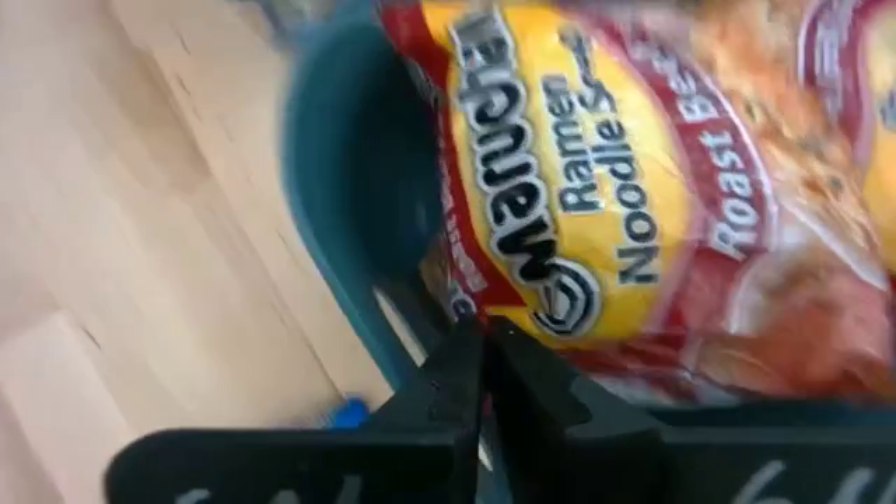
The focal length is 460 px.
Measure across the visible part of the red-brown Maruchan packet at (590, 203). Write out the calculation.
Real size ~ 11.0 cm
Endpoints: (443, 203), (861, 203)
Size in pixels = 861 - 443 = 418 px
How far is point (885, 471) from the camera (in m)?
0.033
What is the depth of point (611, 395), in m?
0.066
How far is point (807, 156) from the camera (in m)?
0.119
